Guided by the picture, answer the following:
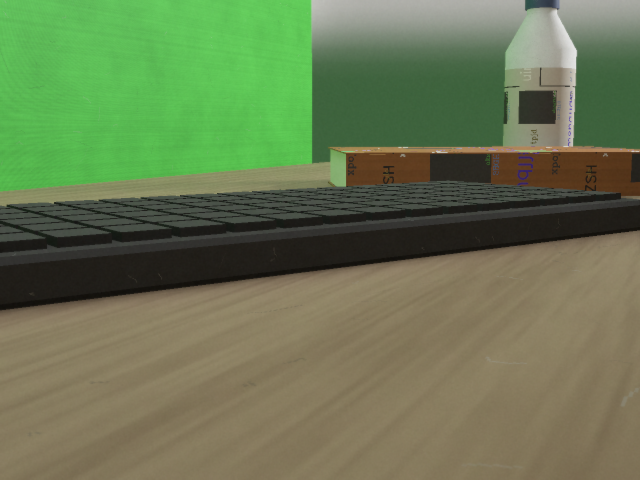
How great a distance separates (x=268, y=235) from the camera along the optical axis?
0.881 ft

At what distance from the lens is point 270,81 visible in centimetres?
111.6

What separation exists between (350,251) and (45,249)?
101mm

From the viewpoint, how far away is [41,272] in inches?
8.87

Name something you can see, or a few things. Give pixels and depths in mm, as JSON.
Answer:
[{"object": "bottle", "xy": [540, 81], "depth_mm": 743}]

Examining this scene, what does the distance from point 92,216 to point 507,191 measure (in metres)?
0.20

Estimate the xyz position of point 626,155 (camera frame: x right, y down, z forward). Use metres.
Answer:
(0.207, -0.057, 0.576)

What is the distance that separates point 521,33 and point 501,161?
23.4cm

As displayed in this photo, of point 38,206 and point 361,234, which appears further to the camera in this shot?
point 38,206

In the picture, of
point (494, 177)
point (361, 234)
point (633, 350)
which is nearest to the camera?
point (633, 350)

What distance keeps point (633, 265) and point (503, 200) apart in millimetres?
73

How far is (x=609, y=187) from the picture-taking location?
578 mm

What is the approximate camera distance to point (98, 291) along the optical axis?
0.772ft

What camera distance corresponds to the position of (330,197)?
367 mm

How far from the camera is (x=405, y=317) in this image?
213 mm

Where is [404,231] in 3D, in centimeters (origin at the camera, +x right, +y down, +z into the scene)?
(3.0, -0.3, 30.1)

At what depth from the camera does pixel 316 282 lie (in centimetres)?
26.1

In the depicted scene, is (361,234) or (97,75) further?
(97,75)
